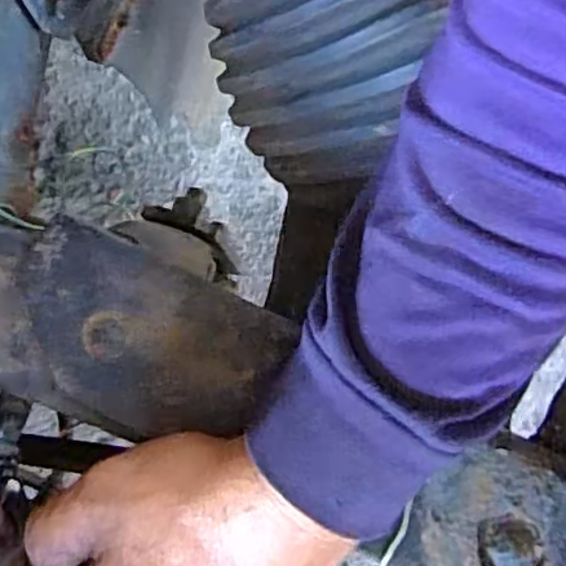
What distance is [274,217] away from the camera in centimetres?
97.1

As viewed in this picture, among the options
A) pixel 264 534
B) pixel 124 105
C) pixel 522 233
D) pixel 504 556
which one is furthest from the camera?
pixel 124 105

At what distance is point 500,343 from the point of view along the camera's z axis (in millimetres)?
233

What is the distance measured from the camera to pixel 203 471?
0.252m

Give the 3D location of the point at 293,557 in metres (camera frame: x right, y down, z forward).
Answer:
(0.003, 0.092, 0.249)

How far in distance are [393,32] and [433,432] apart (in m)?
0.169

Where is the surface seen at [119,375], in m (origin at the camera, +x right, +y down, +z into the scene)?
(-0.068, 0.038, 0.303)

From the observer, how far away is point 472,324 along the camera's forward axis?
0.229 m

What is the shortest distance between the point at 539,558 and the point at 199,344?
0.529 ft

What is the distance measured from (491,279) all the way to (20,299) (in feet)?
0.635

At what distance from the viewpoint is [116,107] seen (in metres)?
0.979

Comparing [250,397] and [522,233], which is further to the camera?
[250,397]

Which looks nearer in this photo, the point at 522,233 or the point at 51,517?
the point at 522,233

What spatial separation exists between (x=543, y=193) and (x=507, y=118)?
2.4 cm

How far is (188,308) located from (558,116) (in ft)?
0.547

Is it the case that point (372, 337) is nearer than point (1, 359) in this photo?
Yes

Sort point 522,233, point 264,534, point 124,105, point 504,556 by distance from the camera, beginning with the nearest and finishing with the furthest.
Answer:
point 522,233 < point 264,534 < point 504,556 < point 124,105

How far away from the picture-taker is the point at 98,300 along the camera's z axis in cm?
31.1

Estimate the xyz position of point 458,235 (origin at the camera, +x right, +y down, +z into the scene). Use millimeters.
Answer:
(53, -15, 228)

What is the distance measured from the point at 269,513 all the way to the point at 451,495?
9.5 centimetres

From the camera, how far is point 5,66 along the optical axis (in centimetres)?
37.9

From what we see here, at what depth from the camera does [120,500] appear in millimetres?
251

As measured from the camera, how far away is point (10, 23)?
0.363 metres
